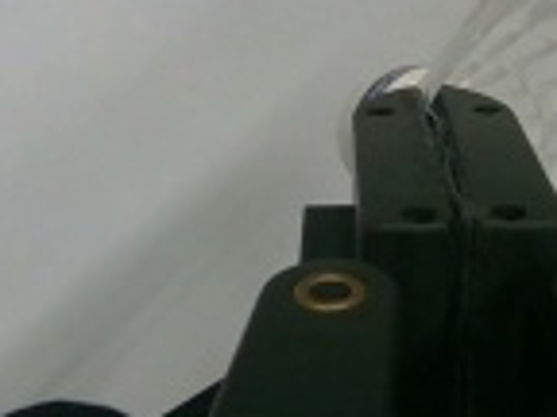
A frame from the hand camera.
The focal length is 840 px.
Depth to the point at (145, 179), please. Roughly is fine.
About 8 in from the camera.
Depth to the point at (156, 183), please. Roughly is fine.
About 8 in from the camera.
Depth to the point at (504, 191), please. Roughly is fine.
About 4 in from the camera.
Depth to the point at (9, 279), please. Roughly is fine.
About 8 in from the camera.
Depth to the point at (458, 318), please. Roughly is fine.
About 3 in from the camera.
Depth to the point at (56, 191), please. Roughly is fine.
About 8 in from the camera.
